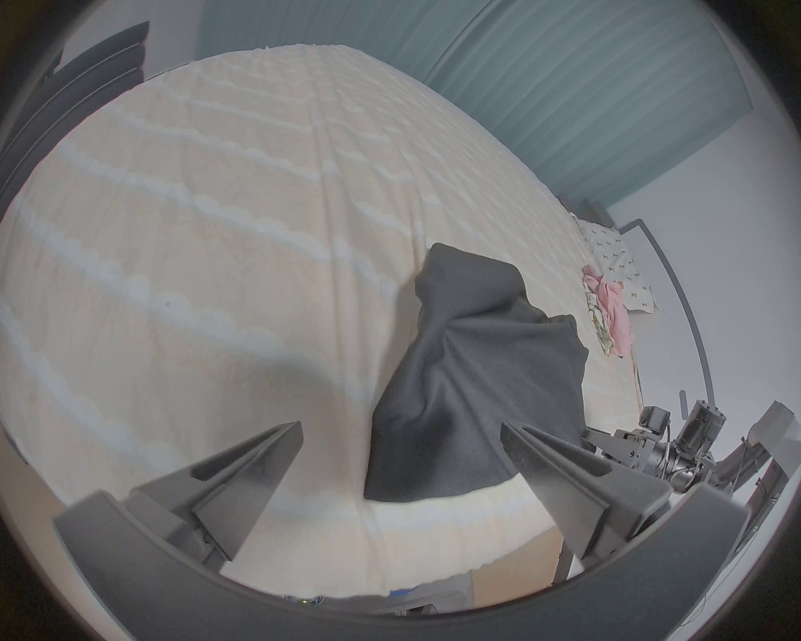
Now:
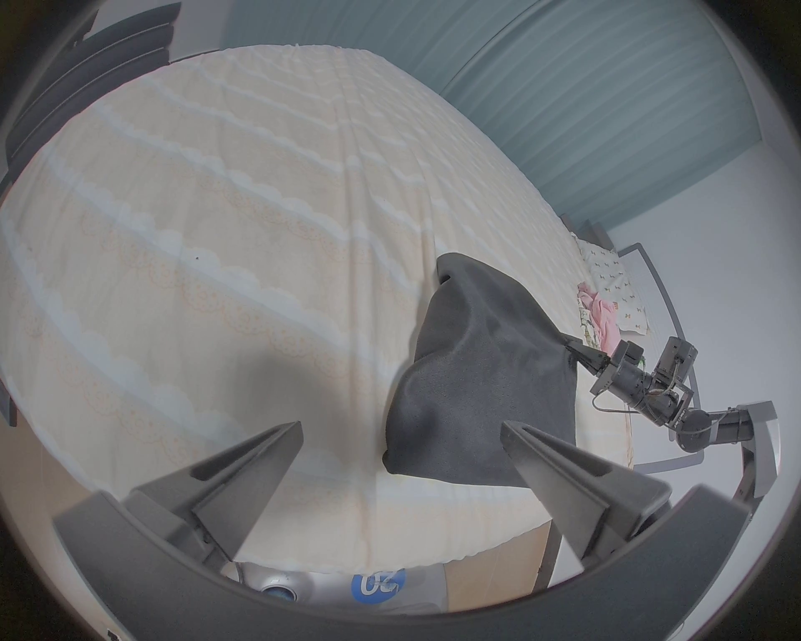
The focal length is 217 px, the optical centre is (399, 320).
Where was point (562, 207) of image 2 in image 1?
[559, 187]
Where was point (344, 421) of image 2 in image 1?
[342, 462]
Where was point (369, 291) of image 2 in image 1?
[358, 315]
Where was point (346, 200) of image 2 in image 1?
[325, 212]
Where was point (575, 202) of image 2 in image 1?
[572, 181]
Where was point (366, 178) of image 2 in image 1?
[347, 182]
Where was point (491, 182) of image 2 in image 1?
[485, 169]
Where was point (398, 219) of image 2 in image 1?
[385, 225]
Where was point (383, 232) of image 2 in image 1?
[369, 243]
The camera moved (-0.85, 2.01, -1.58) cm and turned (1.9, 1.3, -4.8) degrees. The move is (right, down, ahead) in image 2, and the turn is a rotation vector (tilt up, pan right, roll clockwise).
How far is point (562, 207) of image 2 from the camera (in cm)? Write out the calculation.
Match in image 1: (559, 187)
Lens distortion: too large to triangulate
Depth ≈ 134.8 cm
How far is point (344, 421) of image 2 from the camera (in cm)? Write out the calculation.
Match in image 1: (342, 462)
Lens distortion: too large to triangulate
Depth ≈ 11.8 cm
